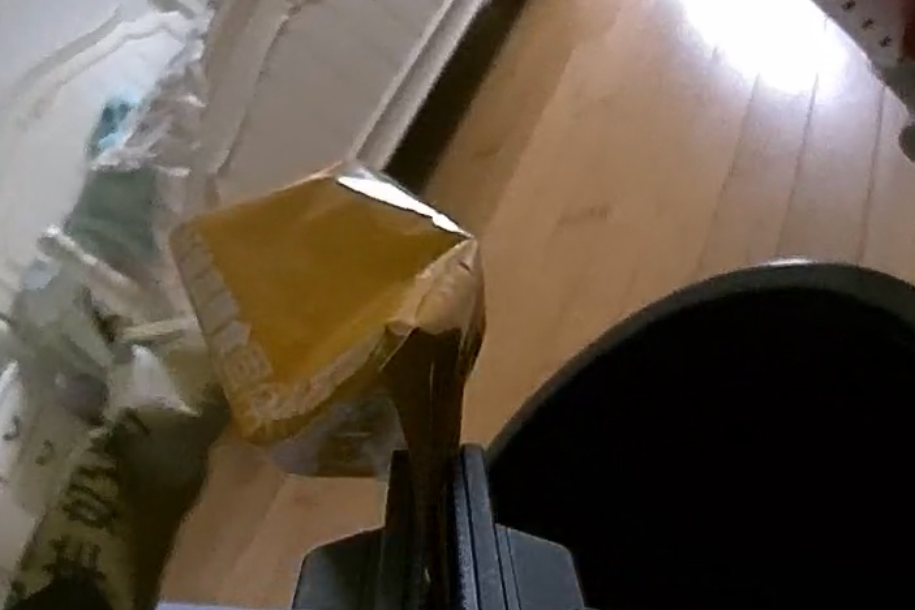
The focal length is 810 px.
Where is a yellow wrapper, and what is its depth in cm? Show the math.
Location: (334, 292)
Endpoints: (300, 183), (394, 448)
Size in the image = sqrt((394 - 300)**2 + (448 - 183)**2) = 281 px
Actual size ~ 4.7 cm
Distance = focal length * actual size / size in the image = 810 * 4.7 / 281 = 13.5 cm
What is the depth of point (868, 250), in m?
0.846
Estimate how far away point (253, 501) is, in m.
1.793
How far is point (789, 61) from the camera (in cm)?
117.4
